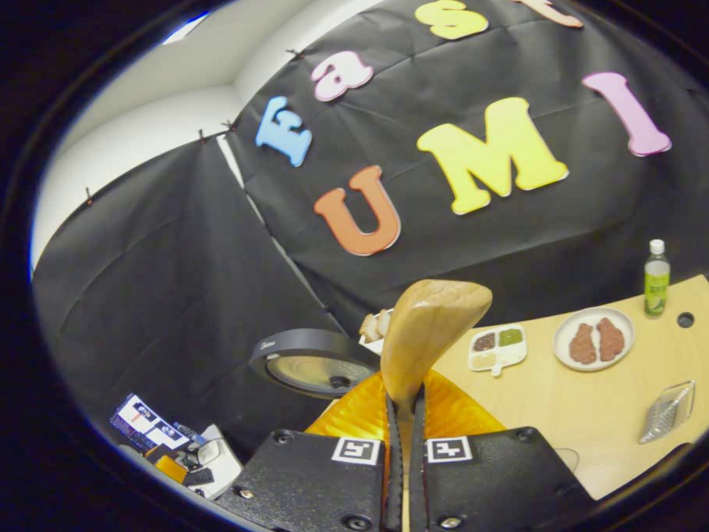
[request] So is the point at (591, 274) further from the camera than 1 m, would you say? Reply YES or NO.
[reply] NO
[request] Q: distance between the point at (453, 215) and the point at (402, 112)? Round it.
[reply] Roughly 40 cm in a straight line.
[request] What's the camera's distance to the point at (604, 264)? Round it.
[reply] I'd say 43 cm.
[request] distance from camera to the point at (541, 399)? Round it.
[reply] Its depth is about 33 cm.
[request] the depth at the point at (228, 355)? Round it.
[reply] Looks like 116 cm.
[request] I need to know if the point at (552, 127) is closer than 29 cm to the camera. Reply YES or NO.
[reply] NO
